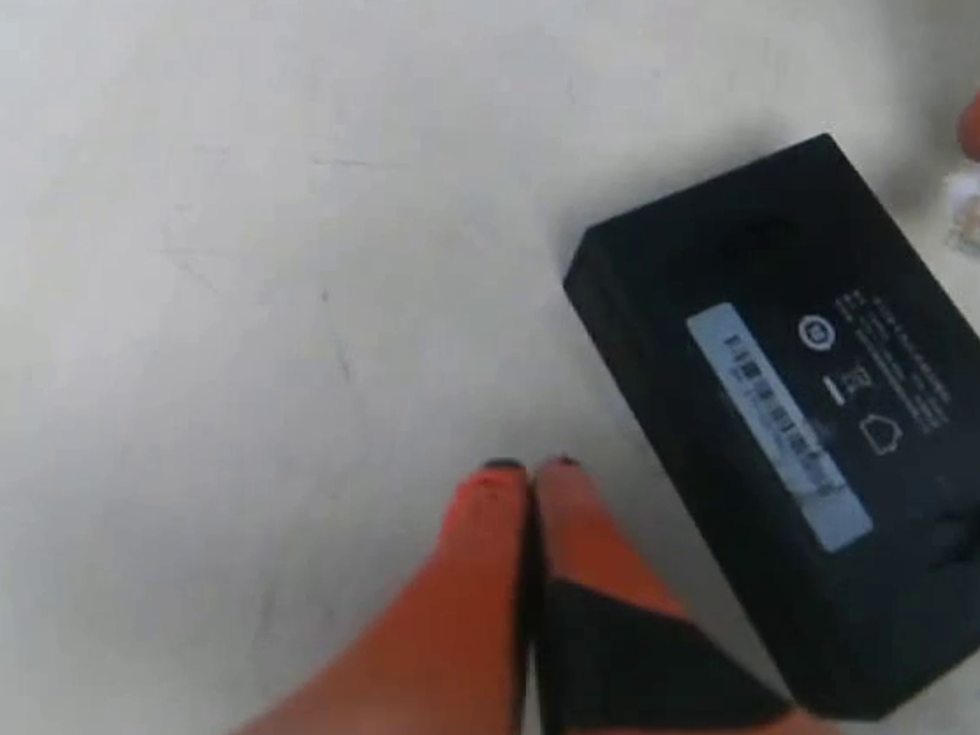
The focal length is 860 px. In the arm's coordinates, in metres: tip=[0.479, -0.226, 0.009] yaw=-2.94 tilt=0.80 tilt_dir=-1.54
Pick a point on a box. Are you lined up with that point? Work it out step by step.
Box: pixel (843, 436)
Going straight down, the gripper lands at: (504, 550)
Gap right in the picture ≈ 0.049 m
Gap up in the picture ≈ 0.015 m
Picture right, in the arm's axes = (cos(yaw), sin(yaw)) = (cos(-2.94), sin(-2.94)) = (-0.980, -0.200)
Picture up, in the arm's axes = (-sin(yaw), cos(yaw)) = (0.200, -0.980)
Move = gap right * picture right + gap up * picture up = 0.049 * (-0.980, -0.200) + 0.015 * (0.200, -0.980) = (-0.045, -0.025) m
New position = tip + move = (0.479, -0.226) + (-0.045, -0.025) = (0.434, -0.251) m
Length of the move = sqrt((-0.045)^2 + (-0.025)^2) = 0.051 m
Lined up (within 0.02 m)? 0.051 >= 0.02, so no
